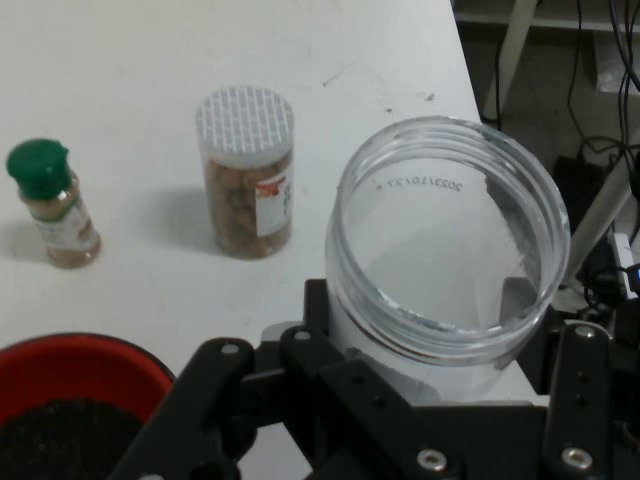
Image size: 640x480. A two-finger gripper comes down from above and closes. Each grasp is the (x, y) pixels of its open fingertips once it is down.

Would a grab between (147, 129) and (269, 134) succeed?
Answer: No

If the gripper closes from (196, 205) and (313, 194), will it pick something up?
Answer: No

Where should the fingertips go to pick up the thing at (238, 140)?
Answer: [[183, 153], [308, 147]]

